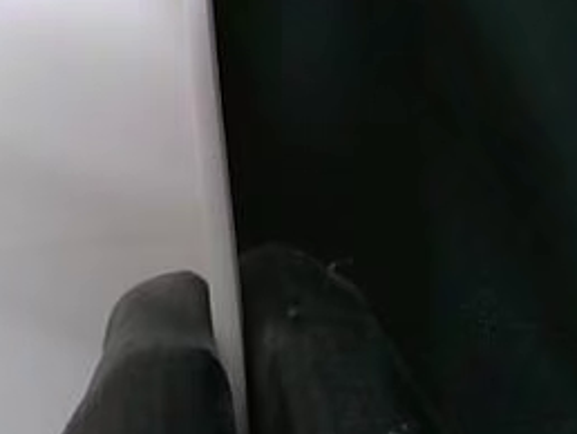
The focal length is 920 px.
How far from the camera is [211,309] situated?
7.8cm

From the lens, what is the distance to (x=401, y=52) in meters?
0.13

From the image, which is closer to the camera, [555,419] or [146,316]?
[146,316]

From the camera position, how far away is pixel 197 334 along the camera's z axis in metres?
0.07

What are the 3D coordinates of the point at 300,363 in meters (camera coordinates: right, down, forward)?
(0.001, 0.011, 0.069)

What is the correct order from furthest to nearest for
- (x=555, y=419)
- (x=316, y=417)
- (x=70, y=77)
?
(x=70, y=77) → (x=555, y=419) → (x=316, y=417)

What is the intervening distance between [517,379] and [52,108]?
7.9cm

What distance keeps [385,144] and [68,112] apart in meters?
0.05

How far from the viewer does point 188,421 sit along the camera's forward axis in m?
0.06

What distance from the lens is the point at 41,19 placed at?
146mm

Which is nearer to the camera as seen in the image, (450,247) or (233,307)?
(233,307)

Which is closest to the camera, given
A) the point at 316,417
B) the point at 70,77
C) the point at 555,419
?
the point at 316,417

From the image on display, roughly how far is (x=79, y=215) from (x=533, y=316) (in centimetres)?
6.3

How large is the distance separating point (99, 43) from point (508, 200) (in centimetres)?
6.8

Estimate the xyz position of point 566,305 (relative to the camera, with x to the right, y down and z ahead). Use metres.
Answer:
(0.031, 0.010, 0.110)

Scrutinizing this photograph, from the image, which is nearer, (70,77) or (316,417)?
(316,417)

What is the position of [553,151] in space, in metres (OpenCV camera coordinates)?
(0.032, -0.008, 0.118)

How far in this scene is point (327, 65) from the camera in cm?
12.6

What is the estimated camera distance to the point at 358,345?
71 millimetres

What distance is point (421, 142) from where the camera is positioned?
0.12 m

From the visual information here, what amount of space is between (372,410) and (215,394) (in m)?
0.01

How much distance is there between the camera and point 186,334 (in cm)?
7.1
